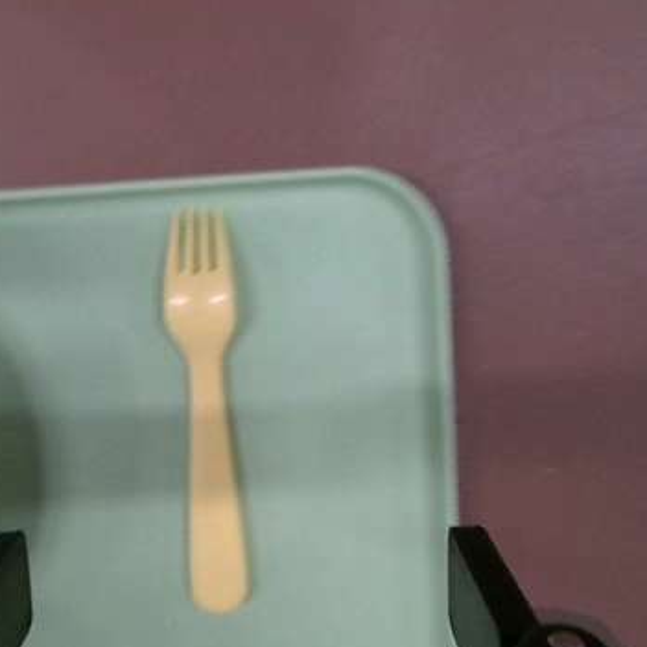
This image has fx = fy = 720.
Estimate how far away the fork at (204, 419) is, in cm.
28.1
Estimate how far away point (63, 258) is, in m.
0.269
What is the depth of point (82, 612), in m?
0.284
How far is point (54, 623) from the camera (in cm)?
28.4
